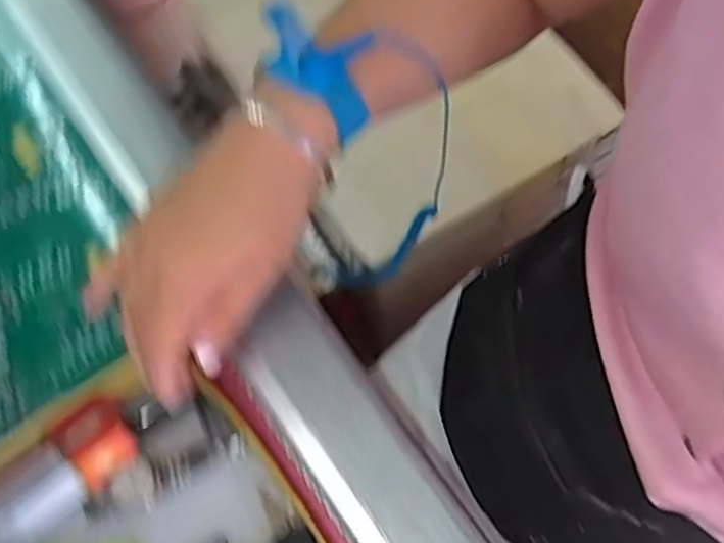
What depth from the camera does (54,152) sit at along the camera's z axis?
18.40 inches

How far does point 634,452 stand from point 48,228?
342 mm

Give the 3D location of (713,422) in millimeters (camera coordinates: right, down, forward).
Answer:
(155, 67, 312)

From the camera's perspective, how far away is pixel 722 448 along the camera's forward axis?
0.310 metres

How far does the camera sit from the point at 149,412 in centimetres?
48.2

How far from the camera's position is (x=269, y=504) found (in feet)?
1.448

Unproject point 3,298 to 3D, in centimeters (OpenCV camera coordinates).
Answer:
(-18.9, 1.7, 43.2)

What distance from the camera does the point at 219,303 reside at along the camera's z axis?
35.8 centimetres

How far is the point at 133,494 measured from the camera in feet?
1.459

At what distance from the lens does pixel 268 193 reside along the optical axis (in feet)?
1.163

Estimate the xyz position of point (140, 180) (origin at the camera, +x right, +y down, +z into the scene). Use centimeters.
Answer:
(-12.6, -5.1, 46.6)

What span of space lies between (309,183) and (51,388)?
178 mm

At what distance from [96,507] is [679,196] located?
0.357 metres

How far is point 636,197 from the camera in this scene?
33.5 cm

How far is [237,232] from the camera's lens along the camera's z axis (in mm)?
354

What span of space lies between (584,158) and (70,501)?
19.90 inches
